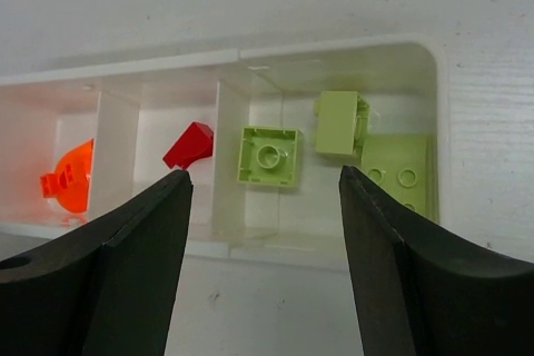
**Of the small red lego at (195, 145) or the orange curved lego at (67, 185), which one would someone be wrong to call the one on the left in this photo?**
The small red lego

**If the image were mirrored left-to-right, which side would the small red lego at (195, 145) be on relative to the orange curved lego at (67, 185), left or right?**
Left

